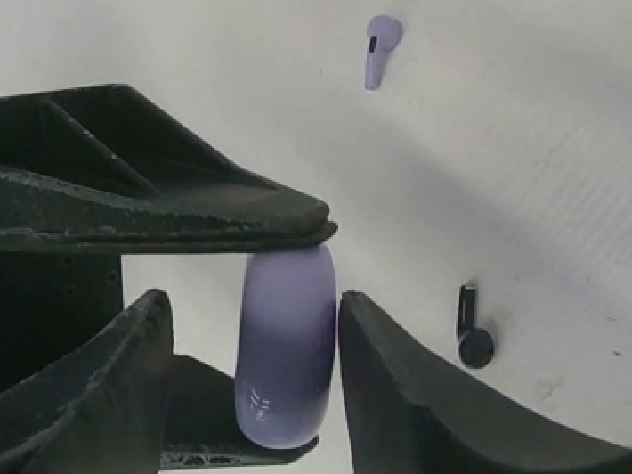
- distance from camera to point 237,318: 0.356m
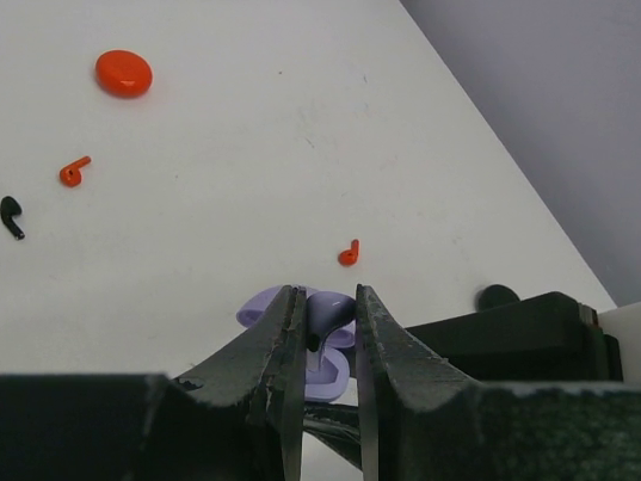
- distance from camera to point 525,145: 0.655m
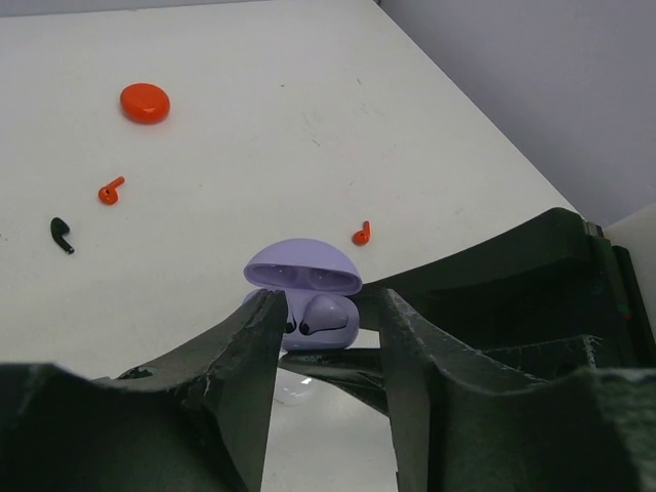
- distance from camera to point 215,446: 0.076m
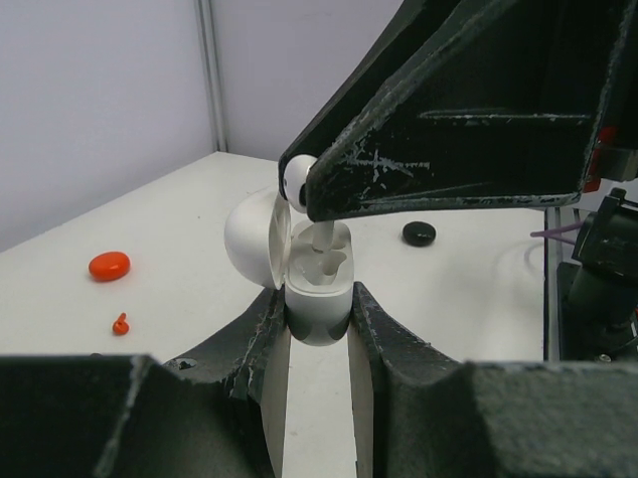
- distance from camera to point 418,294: 0.485m
